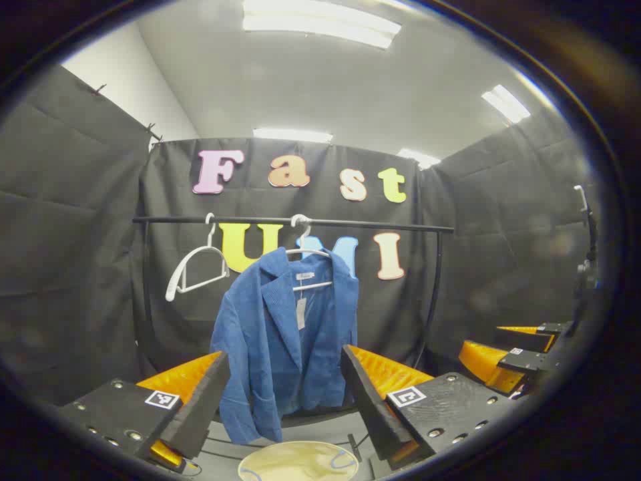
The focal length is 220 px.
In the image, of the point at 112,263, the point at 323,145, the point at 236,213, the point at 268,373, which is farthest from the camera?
the point at 323,145

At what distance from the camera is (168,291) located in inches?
11.84

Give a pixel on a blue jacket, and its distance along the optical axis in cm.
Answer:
(284, 335), 42.6 cm

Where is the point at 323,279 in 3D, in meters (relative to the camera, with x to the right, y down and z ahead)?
(0.010, 0.124, 0.591)

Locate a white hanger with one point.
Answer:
(311, 252)

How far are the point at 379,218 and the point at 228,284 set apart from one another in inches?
38.36

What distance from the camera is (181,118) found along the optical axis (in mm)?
1790

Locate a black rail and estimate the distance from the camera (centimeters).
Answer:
(376, 226), 59.1 centimeters

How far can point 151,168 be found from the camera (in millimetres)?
937

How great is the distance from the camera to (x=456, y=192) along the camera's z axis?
0.99 metres

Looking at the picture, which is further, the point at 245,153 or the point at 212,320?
the point at 245,153

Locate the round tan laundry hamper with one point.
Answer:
[297,463]

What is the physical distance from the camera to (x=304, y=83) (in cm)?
164.0

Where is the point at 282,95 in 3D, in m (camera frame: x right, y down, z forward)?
(-0.323, -1.849, 1.842)

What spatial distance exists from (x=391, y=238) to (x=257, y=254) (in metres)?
0.79

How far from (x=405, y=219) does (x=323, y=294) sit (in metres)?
0.99

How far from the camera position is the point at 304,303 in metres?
0.57

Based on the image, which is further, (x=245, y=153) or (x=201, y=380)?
(x=245, y=153)

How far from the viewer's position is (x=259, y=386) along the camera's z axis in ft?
1.25

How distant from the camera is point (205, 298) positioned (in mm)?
873

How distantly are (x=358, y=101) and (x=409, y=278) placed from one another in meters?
2.13
